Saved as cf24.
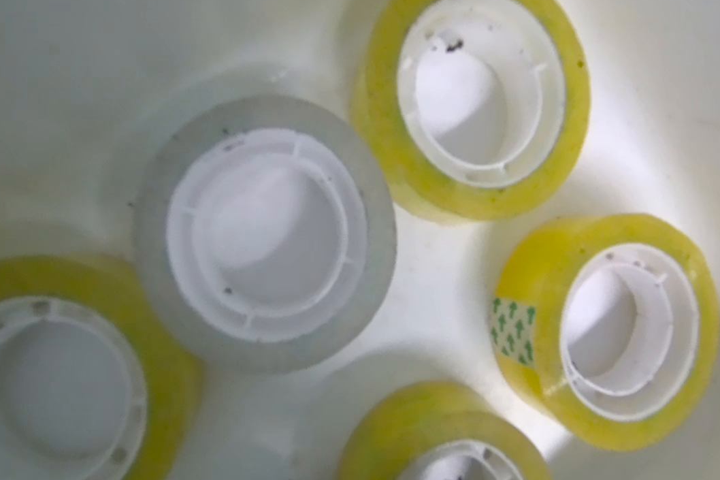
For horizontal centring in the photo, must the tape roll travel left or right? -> Left.
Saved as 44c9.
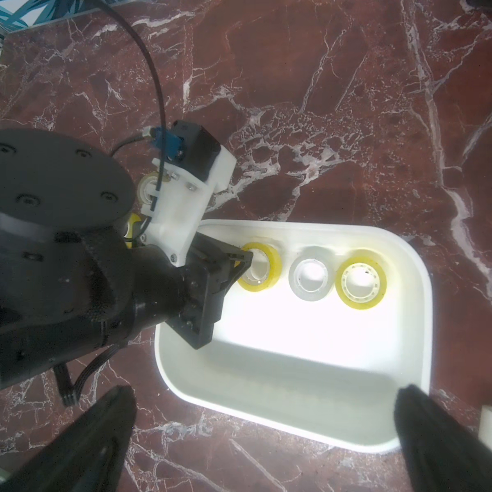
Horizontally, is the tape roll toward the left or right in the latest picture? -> Right.
